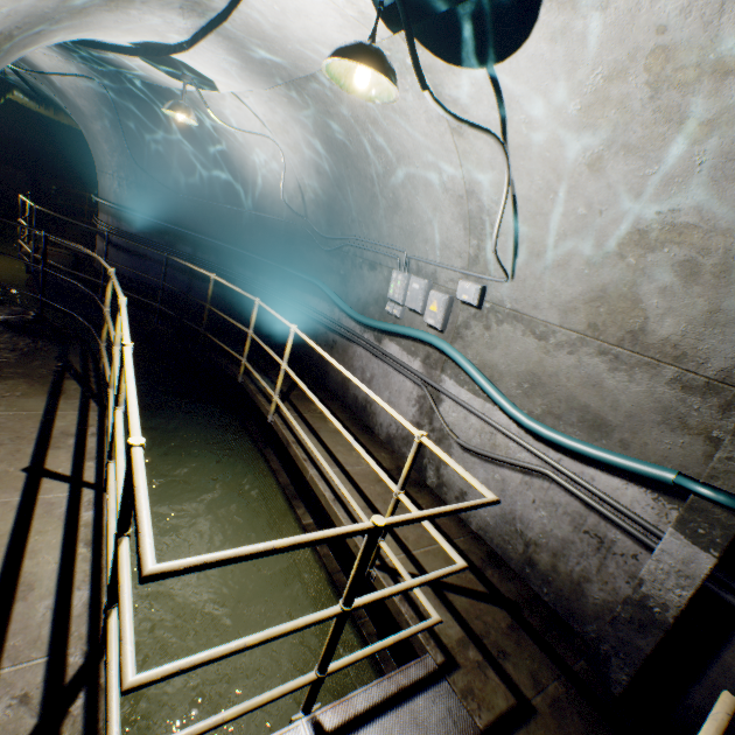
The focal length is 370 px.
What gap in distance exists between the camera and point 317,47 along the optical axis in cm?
307

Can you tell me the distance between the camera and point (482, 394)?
396 cm

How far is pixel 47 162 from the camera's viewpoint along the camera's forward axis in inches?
614

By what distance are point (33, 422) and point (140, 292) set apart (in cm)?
595

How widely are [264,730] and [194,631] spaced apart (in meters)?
0.93

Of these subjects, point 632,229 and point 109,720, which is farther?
point 632,229

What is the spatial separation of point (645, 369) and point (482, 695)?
2472 millimetres

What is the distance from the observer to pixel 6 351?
441 cm

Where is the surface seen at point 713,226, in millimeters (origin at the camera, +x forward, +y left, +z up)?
(2173, -2013, 819)

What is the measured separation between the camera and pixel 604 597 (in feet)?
9.57

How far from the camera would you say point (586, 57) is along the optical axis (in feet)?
6.83

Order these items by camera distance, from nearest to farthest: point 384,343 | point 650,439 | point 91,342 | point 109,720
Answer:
point 109,720 < point 650,439 < point 384,343 < point 91,342

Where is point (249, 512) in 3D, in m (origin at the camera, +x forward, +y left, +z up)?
(4.55, 1.44, -1.77)

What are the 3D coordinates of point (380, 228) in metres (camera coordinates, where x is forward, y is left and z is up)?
(5.14, -0.19, 1.92)

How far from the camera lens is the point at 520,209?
3.20 m

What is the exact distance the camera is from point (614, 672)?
2.65 m

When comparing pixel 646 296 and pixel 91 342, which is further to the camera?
pixel 91 342

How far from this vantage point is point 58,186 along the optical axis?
53.4 ft

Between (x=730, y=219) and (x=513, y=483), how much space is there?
254 centimetres

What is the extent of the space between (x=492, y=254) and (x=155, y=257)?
7846 millimetres

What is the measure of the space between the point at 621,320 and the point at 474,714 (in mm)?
2813

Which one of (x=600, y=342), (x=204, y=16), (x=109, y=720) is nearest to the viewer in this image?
(x=109, y=720)

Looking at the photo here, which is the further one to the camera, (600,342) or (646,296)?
(600,342)
